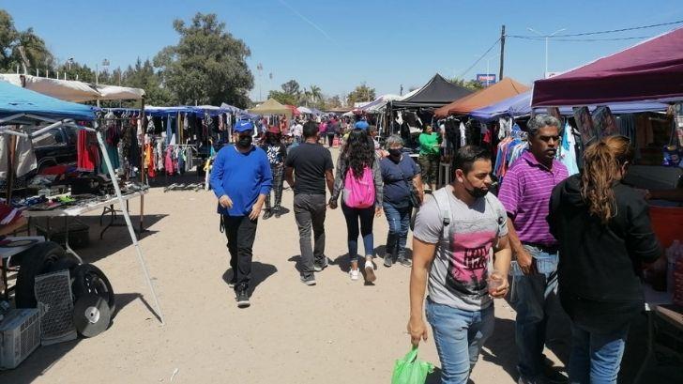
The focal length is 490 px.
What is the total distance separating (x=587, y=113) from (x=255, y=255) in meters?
4.65

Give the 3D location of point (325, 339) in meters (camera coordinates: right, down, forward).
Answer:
(-0.15, 1.31, 4.36)

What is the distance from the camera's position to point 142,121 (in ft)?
32.6

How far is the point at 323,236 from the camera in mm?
6066

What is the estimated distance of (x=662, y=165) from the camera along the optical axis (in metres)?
6.12

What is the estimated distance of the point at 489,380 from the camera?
11.8ft

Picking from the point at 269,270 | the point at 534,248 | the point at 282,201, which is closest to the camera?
the point at 534,248

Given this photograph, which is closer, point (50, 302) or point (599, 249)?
point (599, 249)

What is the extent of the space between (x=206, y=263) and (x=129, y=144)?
621 cm

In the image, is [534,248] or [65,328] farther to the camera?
[65,328]

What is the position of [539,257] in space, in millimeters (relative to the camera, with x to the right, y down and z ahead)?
(1377, 456, 3387)

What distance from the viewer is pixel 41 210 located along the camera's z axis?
631 centimetres

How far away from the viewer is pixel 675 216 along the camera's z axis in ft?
11.4

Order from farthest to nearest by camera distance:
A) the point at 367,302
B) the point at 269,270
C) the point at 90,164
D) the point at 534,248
the point at 90,164 > the point at 269,270 > the point at 367,302 > the point at 534,248

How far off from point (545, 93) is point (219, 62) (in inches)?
1962

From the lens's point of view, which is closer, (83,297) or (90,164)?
(83,297)

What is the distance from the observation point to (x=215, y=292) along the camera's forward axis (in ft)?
18.2

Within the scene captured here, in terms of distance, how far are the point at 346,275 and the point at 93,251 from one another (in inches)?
159

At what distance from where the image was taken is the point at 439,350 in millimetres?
2629

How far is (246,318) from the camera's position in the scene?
15.8 feet

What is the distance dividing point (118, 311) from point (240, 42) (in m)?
50.3

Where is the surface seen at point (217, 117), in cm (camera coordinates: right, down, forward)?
(-406, -242, 1595)

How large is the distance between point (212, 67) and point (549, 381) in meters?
49.5
